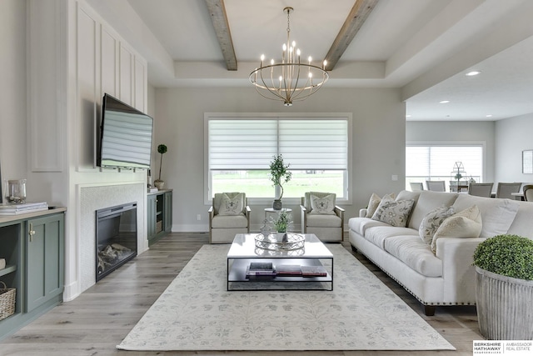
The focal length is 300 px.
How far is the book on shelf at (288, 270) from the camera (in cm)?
299.2
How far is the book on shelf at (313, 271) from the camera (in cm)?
300.2
